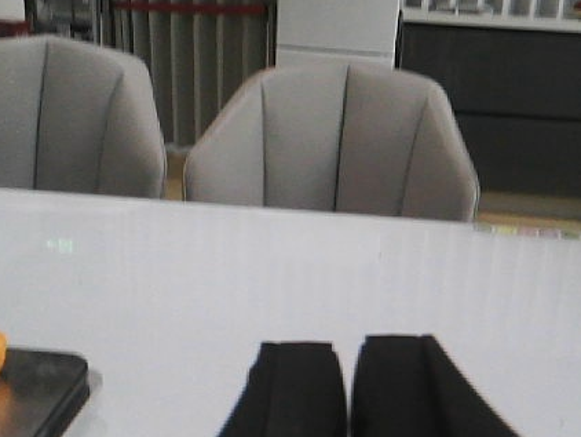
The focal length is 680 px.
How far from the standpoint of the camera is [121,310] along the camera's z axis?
616mm

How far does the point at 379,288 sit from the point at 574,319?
0.614 ft

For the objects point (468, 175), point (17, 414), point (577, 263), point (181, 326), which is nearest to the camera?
point (17, 414)

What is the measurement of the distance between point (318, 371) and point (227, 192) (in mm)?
1035

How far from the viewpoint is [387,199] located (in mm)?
1140

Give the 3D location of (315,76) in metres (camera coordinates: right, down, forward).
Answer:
(0.045, -0.249, 1.184)

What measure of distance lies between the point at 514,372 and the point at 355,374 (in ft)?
1.550

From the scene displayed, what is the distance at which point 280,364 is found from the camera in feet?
0.354

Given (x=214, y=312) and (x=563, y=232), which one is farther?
(x=563, y=232)

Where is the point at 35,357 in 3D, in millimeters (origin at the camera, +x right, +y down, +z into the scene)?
(-166, 91, 460)

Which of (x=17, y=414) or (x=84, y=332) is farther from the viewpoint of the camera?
(x=84, y=332)

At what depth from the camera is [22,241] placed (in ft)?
2.512

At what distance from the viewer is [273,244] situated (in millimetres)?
783

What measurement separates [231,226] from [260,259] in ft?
0.369

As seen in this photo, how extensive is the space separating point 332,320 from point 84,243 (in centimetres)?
31.3

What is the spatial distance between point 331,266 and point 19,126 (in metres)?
0.739

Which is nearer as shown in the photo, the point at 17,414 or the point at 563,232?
the point at 17,414

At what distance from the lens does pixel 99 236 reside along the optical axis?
0.787 meters

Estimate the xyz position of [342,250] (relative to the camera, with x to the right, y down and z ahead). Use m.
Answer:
(0.059, 0.036, 0.776)

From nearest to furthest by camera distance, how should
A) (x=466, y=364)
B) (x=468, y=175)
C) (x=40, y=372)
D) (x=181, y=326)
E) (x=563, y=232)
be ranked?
(x=40, y=372) < (x=466, y=364) < (x=181, y=326) < (x=563, y=232) < (x=468, y=175)

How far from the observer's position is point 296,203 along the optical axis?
46.44 inches

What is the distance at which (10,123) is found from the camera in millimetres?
1211

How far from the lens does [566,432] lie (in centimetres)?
46.7
